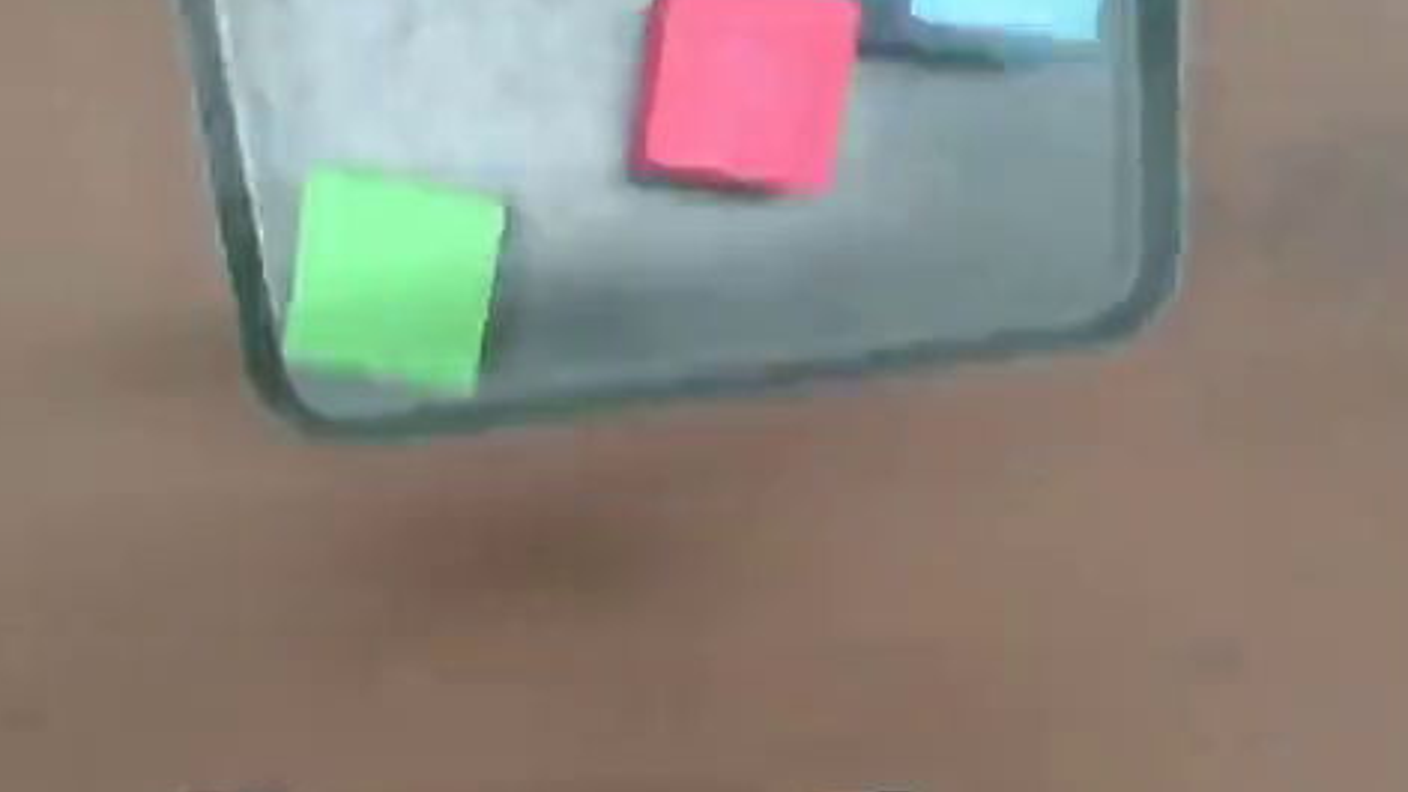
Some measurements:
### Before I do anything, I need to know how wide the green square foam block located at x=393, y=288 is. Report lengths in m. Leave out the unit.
0.060

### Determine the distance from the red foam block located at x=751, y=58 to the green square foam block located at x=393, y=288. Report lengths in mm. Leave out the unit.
131

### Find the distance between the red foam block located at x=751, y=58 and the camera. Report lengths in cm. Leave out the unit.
35.4

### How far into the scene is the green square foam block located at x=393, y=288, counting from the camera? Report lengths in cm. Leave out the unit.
35.7

